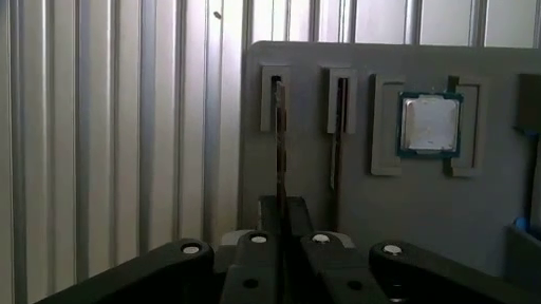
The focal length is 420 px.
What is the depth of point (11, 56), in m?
0.252
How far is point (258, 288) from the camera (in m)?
0.087
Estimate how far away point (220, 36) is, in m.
0.251
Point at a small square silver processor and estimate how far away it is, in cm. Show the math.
Position in the image: (429, 132)
Opposite edges: (429, 153), (431, 95)
Size in the image = sqrt((431 - 429)**2 + (153 - 95)**2) = 58 px
Physical size ~ 3.3 cm
Depth = focal length * physical size / size in the image = 420 * 3.3 / 58 = 23.9 cm
